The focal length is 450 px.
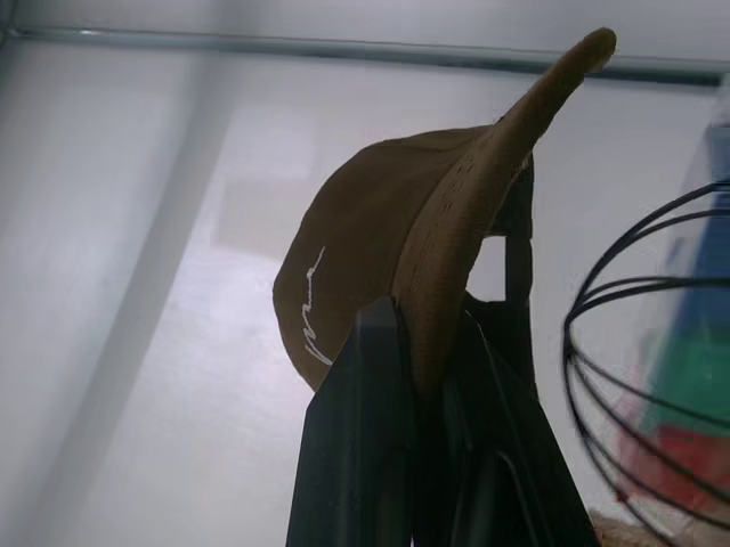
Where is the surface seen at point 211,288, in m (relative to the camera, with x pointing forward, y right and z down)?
(0.807, -0.275, 0.024)

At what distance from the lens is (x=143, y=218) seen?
0.887 meters

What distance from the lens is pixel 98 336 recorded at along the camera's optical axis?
0.871 m

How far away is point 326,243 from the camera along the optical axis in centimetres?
15.4

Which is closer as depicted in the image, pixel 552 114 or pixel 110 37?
pixel 552 114

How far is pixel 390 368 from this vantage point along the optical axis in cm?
6.6

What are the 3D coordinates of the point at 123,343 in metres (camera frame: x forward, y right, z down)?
(0.849, -0.459, 0.130)

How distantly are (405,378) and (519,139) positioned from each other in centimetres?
4.4

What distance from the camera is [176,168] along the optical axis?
88.1 cm

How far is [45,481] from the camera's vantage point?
856 mm

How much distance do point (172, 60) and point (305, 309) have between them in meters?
0.978

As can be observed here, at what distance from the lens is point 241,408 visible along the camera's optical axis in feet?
2.433

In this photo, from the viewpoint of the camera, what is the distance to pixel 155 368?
2.674ft

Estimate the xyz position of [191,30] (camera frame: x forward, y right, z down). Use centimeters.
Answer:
(91.6, -35.8, -50.7)

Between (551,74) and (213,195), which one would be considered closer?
(551,74)

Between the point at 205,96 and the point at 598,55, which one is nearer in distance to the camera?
the point at 598,55

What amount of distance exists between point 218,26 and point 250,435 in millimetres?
790

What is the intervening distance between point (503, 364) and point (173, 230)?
88.2 cm

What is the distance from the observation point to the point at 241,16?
87.9cm

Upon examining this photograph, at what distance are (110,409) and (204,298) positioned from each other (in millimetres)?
284
